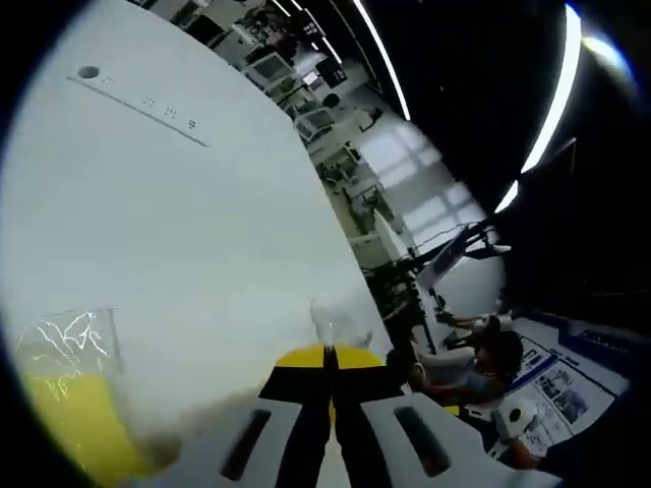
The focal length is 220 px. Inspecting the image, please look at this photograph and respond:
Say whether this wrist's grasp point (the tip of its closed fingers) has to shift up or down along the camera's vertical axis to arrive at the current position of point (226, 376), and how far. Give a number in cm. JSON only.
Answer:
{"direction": "down", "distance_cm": 5.7}

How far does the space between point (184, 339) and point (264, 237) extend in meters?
0.183

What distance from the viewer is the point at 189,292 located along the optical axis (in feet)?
0.491

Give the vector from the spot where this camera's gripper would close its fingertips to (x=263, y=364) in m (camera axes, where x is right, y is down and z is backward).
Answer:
(-0.060, 0.065, -0.052)

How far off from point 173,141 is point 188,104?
12.2 cm

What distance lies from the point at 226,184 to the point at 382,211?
14.622 ft

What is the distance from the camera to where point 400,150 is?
4.609 metres

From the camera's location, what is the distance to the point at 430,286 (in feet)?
2.663

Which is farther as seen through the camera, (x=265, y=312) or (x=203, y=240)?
(x=265, y=312)

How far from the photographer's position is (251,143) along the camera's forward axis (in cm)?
38.9

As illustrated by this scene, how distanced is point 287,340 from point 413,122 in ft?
19.033

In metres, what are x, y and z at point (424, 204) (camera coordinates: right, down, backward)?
(2.028, -0.837, -4.236)

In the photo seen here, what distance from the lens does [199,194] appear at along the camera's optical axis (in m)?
0.209

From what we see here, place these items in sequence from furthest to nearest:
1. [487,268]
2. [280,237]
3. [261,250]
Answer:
[487,268] → [280,237] → [261,250]

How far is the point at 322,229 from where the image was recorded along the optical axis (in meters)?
0.497

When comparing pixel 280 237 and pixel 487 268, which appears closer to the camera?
pixel 280 237

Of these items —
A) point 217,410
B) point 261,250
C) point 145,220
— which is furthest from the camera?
point 261,250

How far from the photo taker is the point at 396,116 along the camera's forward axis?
4750 millimetres

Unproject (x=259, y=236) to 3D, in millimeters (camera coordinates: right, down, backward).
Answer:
(-93, -10, -278)

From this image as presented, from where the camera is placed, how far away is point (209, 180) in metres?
0.232

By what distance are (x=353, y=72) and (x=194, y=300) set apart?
6872mm

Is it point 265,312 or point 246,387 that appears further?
point 265,312

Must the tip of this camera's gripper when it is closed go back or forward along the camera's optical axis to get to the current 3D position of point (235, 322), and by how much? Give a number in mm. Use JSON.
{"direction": "forward", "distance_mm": 52}

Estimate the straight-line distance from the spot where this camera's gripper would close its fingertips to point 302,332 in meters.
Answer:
0.144

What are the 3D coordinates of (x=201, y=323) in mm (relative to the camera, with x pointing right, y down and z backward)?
(-105, 65, -145)

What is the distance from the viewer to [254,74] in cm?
166.9
